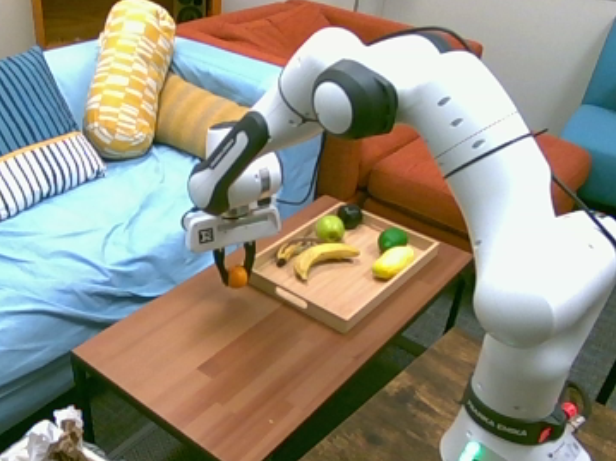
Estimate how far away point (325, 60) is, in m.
0.945
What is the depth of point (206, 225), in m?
1.358
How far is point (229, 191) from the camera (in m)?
1.164
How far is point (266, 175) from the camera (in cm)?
122.1
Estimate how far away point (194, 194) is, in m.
1.205
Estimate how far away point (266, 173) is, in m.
1.221
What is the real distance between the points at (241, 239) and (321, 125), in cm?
40.3
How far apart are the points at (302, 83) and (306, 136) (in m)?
0.100
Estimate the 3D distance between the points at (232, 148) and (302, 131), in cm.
12.2
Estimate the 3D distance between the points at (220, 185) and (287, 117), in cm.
18.1
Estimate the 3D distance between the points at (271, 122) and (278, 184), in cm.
21.3
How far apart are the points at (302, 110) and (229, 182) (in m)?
0.190
